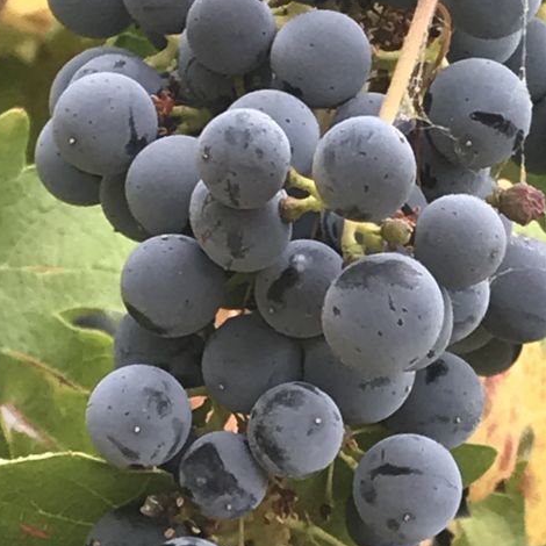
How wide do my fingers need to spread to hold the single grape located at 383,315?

1.2 cm.

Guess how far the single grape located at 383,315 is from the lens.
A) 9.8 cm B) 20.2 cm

B)

